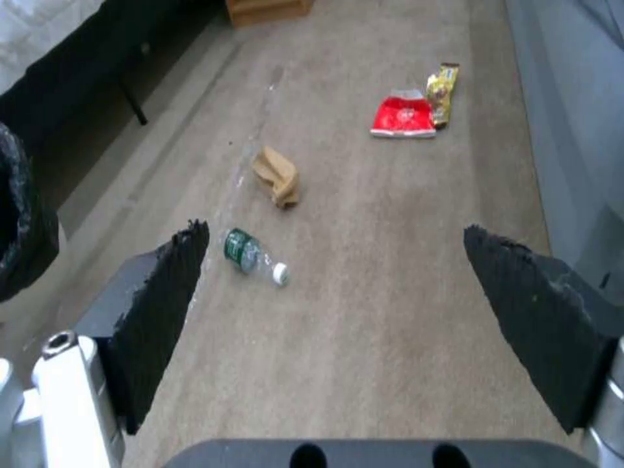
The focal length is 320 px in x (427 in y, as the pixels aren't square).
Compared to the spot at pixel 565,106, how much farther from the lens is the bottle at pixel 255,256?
about 23.3 centimeters
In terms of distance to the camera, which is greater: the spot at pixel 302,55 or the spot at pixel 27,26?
the spot at pixel 302,55
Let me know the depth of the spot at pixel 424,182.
about 73.9 centimeters
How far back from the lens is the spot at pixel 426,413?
about 48.2 centimeters
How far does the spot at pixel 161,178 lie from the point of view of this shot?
about 100.4 centimeters
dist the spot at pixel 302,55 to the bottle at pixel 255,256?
about 81.4 centimeters
